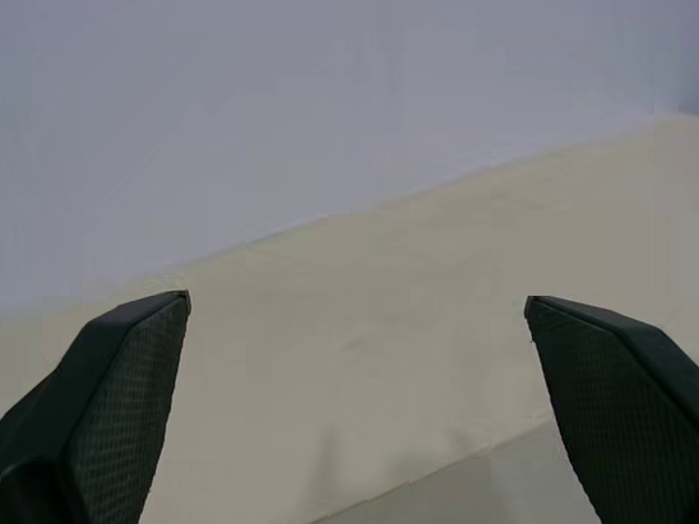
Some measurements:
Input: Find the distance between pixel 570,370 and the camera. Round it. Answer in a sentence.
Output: Its depth is about 9 centimeters.
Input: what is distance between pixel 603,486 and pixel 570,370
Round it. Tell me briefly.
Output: Around 2 centimeters, point to point.
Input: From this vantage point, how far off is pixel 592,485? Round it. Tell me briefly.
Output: About 8 centimeters.
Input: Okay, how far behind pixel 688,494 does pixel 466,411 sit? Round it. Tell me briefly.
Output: About 30 centimeters further away.
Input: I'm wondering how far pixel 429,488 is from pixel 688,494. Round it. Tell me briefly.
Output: 27 centimeters or so.
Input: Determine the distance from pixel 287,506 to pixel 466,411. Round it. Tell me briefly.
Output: Estimated: 14 centimeters.
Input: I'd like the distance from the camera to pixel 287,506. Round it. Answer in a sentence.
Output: It's roughly 31 centimeters from the lens.
